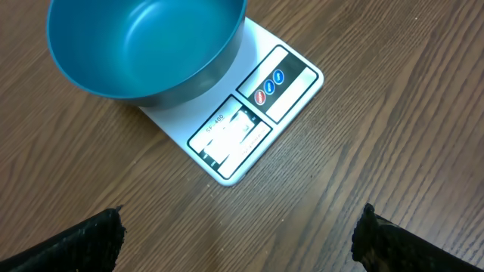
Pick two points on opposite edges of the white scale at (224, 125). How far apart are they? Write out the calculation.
Real span ≈ 15.2 cm
Opposite edges: (184, 151), (285, 44)
Span in pixels = √((285 - 184)² + (151 - 44)²) = 147 px
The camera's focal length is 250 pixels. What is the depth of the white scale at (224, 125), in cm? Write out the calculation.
Distance from the camera = focal length · real span / span in pixels = 250 · 15.2 / 147 = 25.9 cm
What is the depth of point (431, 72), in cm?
24.9
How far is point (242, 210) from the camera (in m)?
0.239
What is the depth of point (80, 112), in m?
0.295
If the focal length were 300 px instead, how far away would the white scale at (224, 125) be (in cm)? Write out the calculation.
Distance from the camera = focal length · real span / span in pixels = 300 · 15.2 / 147 = 31.0 cm
